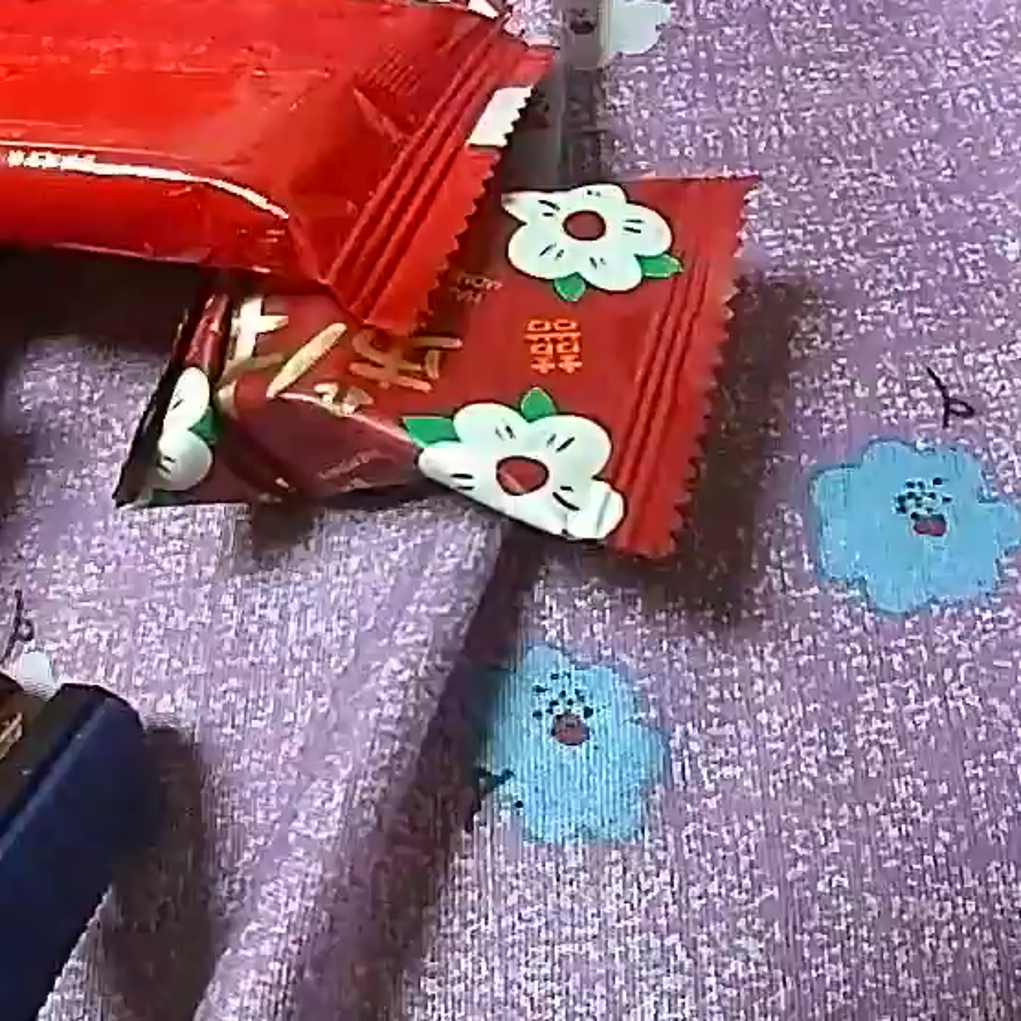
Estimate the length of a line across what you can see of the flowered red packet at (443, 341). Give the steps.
Actual size ≈ 5.8 cm
Opposite edges: (193, 315), (719, 371)
Size in pixels = √((719 − 193)² + (371 − 315)²) = 529 px
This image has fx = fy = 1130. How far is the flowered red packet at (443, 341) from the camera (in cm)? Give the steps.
Distance from the camera = focal length × actual size ÷ size in pixels = 1130 × 5.8 ÷ 529 = 12.4 cm
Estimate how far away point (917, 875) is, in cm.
10.4
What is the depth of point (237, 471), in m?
0.116
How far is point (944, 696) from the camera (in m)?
0.115
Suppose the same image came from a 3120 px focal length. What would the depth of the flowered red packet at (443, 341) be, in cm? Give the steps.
Distance from the camera = focal length × actual size ÷ size in pixels = 3120 × 5.8 ÷ 529 = 34.2 cm
